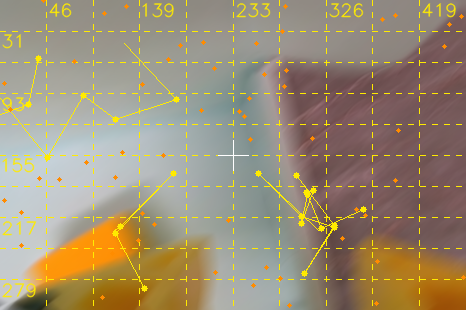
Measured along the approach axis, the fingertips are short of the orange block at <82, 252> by 22 mm.
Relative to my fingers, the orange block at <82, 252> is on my left.
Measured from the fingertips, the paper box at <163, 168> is 71 mm away.
